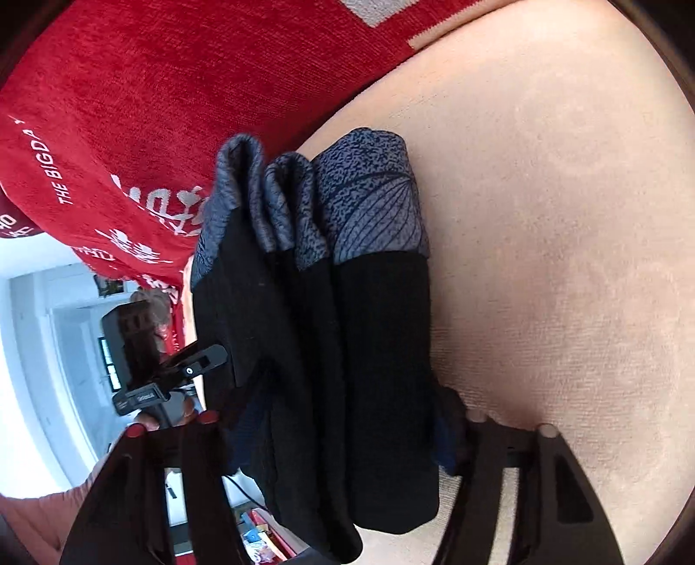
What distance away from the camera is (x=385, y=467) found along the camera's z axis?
0.079m

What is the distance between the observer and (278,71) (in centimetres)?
9.7

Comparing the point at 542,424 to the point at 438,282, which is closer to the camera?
the point at 542,424

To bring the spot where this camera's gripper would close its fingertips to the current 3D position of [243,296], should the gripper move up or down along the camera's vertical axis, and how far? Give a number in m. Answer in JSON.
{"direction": "up", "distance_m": 0.036}

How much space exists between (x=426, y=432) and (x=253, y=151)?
0.126 metres

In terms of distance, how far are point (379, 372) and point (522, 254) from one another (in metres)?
0.063

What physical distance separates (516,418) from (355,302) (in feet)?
0.250

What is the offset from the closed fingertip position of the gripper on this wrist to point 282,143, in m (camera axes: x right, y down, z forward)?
(-0.042, -0.142, 0.033)

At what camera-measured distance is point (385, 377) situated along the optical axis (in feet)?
0.281

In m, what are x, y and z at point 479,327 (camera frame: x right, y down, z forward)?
(0.051, 0.012, 0.091)

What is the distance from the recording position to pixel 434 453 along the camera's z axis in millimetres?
77

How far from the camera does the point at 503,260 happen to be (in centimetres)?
8.1

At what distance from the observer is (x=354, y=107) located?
0.407 ft

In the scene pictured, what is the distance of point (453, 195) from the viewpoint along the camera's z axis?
93mm

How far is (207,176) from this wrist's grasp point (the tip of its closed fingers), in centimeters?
18.5

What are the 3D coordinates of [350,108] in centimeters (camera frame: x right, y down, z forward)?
(0.5, -10.5, 12.6)

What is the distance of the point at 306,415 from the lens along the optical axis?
3.69 inches

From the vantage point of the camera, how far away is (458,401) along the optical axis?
77mm

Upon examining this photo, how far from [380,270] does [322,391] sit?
0.048 meters

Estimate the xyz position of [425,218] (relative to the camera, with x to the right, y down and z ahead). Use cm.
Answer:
(3.5, -3.2, 10.6)

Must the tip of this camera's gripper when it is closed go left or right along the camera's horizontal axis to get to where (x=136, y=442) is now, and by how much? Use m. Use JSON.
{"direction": "left", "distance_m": 0.063}

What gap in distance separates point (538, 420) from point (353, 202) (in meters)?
0.104

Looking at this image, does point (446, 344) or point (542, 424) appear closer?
point (542, 424)
